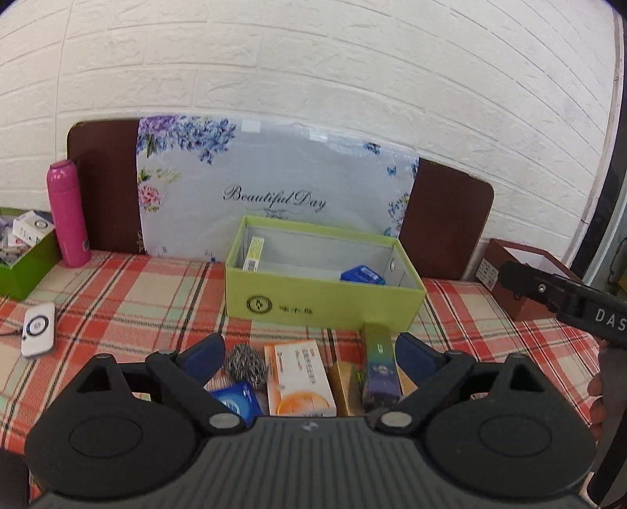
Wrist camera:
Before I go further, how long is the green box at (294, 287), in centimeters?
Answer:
about 27.4 centimeters
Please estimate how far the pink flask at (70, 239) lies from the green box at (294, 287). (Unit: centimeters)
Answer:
about 41.4 centimeters
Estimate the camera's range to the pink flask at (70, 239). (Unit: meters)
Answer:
about 0.390 meters
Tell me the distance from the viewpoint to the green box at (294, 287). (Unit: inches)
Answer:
about 14.6 inches
